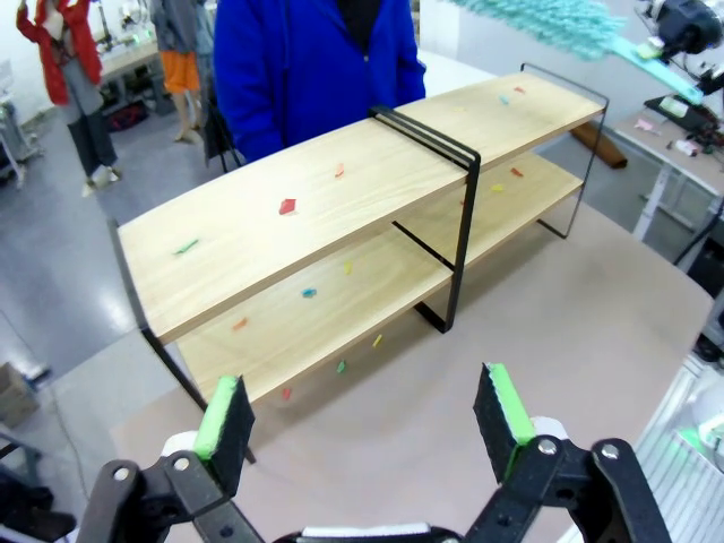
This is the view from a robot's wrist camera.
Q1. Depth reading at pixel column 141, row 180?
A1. roughly 2472 mm

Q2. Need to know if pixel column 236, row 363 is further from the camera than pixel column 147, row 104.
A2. no

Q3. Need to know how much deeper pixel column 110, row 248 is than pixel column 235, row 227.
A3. roughly 1608 mm

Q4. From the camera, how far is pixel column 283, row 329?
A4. roughly 557 mm

